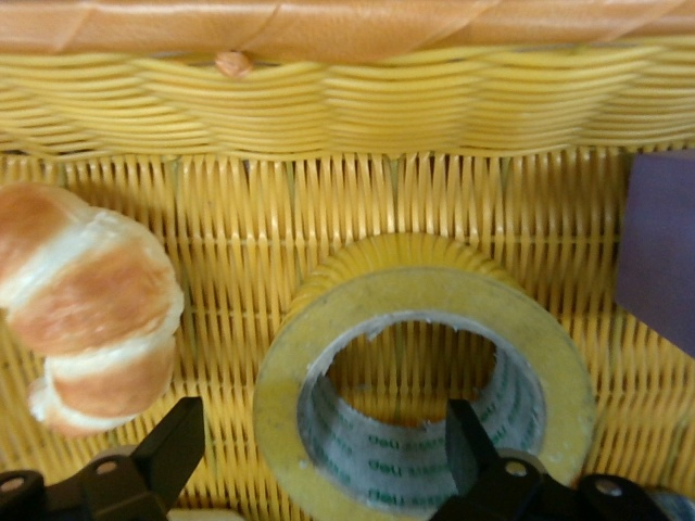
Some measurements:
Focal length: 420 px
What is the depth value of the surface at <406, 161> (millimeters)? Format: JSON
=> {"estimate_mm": 162}
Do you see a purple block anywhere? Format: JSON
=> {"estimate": true}
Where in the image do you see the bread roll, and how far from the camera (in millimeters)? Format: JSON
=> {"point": [87, 294], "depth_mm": 133}
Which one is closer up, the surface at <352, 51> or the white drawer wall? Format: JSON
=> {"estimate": null}
